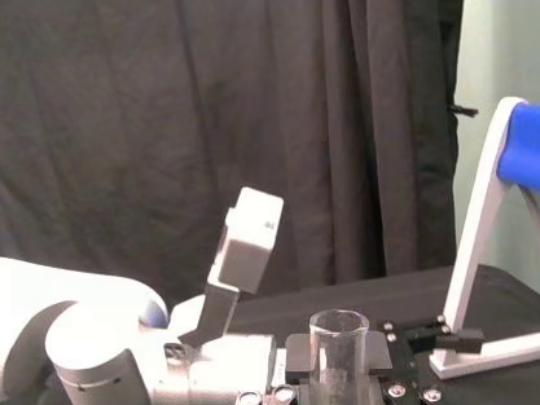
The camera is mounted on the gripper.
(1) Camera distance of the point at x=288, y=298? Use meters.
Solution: Maybe 0.727 meters.
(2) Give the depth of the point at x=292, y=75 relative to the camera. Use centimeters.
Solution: Roughly 107.3 centimeters.
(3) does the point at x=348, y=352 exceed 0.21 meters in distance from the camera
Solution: no
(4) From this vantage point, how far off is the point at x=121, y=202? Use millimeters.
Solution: About 1200 millimeters.
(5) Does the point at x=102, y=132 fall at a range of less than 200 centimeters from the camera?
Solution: yes
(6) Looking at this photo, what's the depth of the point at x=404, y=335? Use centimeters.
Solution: The point at x=404, y=335 sits about 36.7 centimeters away.
